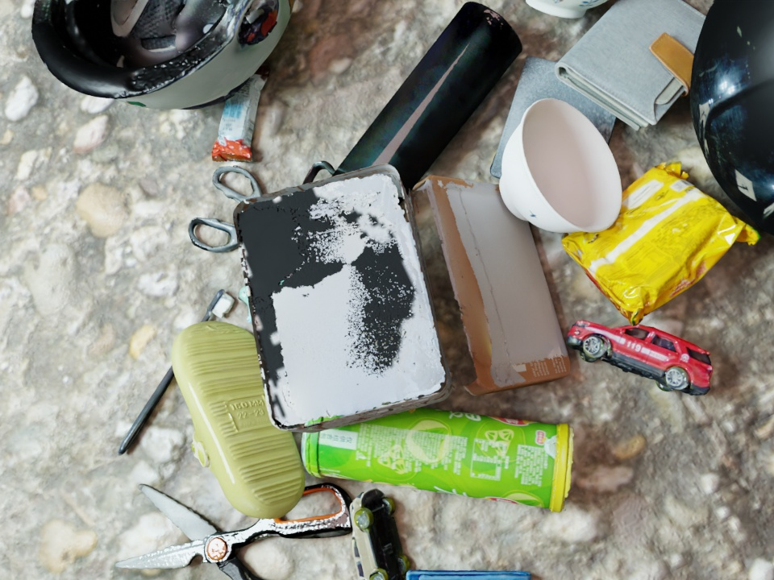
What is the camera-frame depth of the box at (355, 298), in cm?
57.7
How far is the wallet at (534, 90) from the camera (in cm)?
67.5
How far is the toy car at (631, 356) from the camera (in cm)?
61.4
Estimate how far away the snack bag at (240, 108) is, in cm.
72.1
